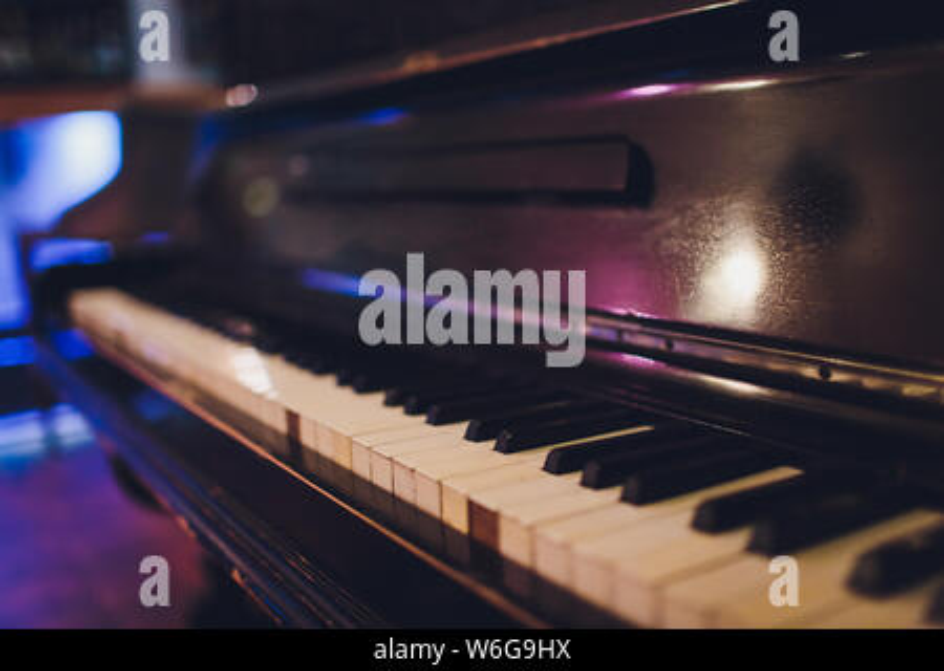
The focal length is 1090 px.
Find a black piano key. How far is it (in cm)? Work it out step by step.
Position in the image: (827, 518)
Opposite edges: (747, 544), (913, 495)
Apparent size = √((913 - 747)² + (544 - 495)²) = 173 px
Physical size ≈ 7.5 cm
Depth = focal length × physical size / apparent size = 1090 × 7.5 / 173 = 47.3 cm
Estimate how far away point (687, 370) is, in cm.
60.6
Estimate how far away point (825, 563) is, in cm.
45.6
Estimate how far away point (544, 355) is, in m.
0.679
